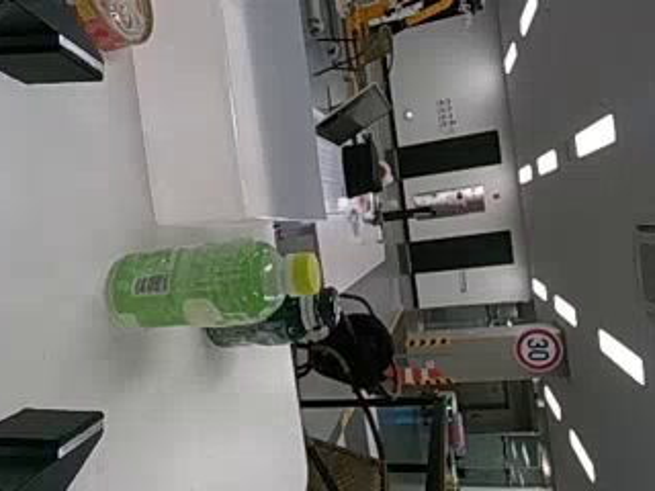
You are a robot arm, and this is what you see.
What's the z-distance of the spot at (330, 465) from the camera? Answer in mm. Approximately 1496 mm.
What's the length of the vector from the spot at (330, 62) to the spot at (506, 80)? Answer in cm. Approximately 464.3 cm.
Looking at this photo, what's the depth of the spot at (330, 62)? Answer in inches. Approximately 186.2 in.
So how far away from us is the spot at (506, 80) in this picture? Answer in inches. Approximately 313.7 in.
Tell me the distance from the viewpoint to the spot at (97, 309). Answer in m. Approximately 0.309 m.
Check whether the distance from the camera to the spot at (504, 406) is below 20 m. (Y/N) Y.
